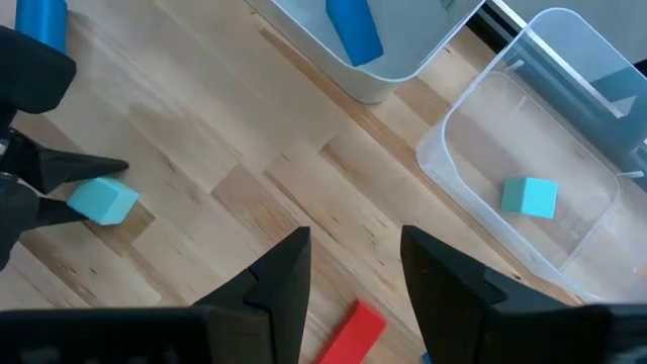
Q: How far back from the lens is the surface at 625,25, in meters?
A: I'd say 0.291 meters.
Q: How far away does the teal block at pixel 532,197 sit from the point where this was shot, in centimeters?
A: Approximately 26.5 centimeters.
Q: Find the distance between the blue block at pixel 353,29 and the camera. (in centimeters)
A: Close to 28.8 centimeters.
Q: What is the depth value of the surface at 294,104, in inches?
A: 11.6 inches or so.
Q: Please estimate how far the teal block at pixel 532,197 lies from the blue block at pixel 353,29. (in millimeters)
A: Somewhere around 208 millimeters.
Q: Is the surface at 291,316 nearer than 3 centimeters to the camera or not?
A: nope
